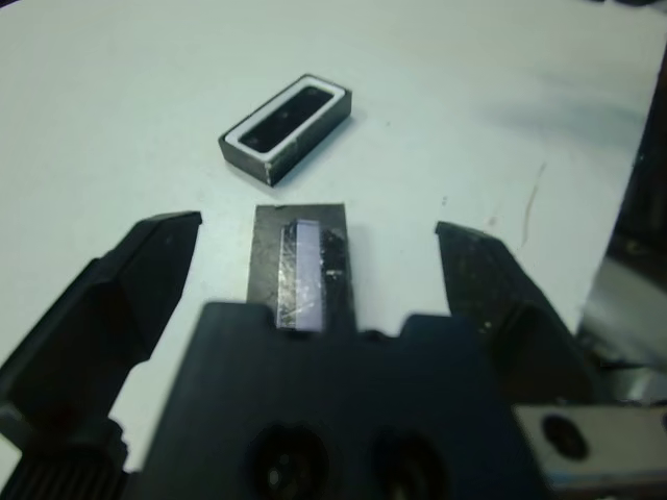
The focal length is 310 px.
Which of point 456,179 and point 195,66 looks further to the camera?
point 195,66

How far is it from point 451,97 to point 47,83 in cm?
39.2

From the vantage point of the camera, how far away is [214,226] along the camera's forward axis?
0.20 metres

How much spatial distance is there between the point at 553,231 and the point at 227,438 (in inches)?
9.11

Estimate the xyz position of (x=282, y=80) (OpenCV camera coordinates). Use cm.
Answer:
(-3.1, -16.3, 29.3)

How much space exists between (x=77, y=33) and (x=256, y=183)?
1.123 ft

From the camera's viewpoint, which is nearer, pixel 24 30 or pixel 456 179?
pixel 456 179

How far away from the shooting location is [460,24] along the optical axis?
35.1 centimetres

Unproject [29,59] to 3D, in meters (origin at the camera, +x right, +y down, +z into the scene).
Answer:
(-0.317, -0.213, 0.328)

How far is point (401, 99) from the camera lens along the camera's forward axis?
27.5cm

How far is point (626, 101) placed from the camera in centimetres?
27.1

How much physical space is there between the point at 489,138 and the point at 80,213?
0.31 metres

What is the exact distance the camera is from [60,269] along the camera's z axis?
190mm

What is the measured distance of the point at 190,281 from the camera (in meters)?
0.18

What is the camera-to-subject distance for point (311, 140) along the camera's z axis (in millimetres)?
234

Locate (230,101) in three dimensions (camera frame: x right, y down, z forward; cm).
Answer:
(-7.6, -13.6, 27.7)

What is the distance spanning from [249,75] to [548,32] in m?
0.34

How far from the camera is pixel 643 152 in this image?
23.5cm

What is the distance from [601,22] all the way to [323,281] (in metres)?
0.51

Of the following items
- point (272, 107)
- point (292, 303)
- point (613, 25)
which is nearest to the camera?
point (292, 303)

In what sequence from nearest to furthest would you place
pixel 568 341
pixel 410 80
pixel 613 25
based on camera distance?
pixel 568 341 → pixel 410 80 → pixel 613 25

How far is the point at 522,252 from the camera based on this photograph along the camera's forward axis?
0.623ft
